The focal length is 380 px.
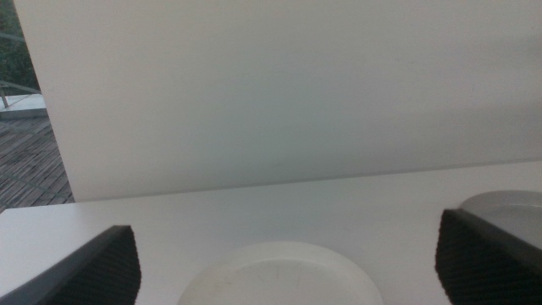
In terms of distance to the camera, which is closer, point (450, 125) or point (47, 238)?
point (47, 238)

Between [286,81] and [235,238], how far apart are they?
0.843 feet

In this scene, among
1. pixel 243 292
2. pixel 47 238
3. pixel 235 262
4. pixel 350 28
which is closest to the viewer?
pixel 243 292

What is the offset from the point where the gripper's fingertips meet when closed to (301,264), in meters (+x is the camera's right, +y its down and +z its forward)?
(0.029, 0.091, 0.299)

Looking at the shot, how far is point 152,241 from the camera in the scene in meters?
0.49

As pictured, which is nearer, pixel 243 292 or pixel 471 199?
pixel 243 292

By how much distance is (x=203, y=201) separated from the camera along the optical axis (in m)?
0.58

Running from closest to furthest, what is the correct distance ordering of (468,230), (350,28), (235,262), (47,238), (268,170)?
1. (468,230)
2. (235,262)
3. (47,238)
4. (350,28)
5. (268,170)

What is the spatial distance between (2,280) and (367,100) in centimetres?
54.6

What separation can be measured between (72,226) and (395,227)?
0.43 metres

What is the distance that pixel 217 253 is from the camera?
455 millimetres

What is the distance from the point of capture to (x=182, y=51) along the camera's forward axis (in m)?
0.57

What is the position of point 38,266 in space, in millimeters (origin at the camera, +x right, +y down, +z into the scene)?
(-273, 134, 452)

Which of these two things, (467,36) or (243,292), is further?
(467,36)

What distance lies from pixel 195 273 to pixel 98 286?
0.34m

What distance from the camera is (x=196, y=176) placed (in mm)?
654

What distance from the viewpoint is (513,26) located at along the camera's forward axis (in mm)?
586

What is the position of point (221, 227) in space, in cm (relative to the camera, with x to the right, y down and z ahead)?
(-6.5, 9.9, 50.7)

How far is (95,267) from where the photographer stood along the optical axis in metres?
0.10

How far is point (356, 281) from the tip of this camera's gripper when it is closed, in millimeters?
290

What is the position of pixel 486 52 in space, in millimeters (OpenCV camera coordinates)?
(336, -157, 600)

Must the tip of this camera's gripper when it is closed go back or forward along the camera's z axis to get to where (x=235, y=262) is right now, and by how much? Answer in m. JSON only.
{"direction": "forward", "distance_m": 0.300}

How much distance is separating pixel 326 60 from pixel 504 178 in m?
0.32

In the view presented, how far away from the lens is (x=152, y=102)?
59.7 centimetres

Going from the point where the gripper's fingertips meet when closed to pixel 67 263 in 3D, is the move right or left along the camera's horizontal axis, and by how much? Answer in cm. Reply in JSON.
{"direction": "left", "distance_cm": 5.3}

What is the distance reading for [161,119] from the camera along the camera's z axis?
1.997 feet

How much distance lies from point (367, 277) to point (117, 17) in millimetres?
471
